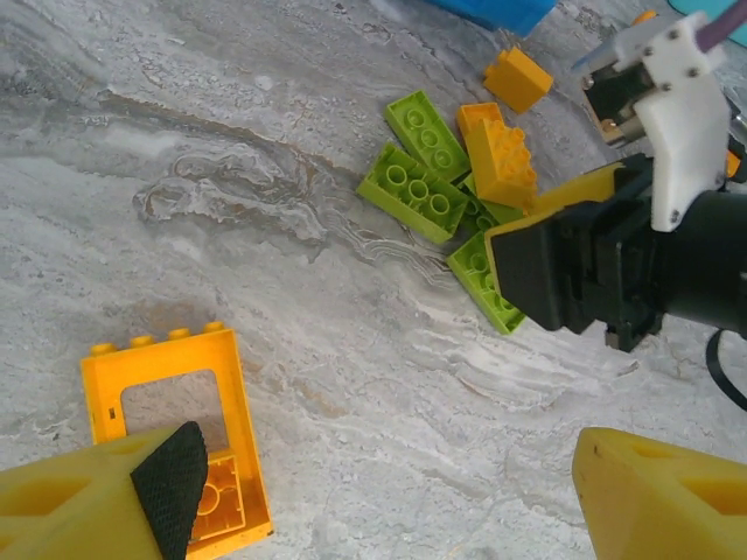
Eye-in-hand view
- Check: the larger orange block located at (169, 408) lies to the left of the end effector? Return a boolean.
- true
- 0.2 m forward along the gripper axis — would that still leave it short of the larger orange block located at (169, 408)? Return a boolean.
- false
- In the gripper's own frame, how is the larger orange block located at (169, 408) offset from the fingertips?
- 0.107 m left, 0.084 m down, 0.108 m forward
